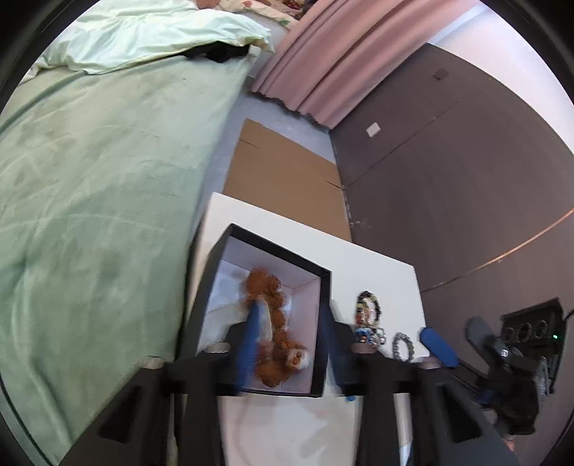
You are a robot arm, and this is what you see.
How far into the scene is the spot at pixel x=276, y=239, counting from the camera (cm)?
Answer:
26.5 cm
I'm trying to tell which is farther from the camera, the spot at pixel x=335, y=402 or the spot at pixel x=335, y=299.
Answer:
the spot at pixel x=335, y=299
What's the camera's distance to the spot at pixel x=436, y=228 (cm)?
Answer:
73.7 cm
